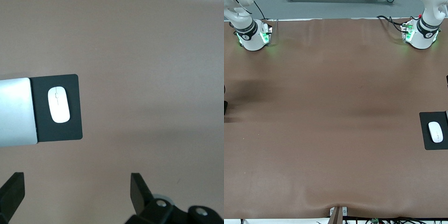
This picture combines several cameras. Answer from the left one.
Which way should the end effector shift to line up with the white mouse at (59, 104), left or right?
left
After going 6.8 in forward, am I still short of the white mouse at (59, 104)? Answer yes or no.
Yes
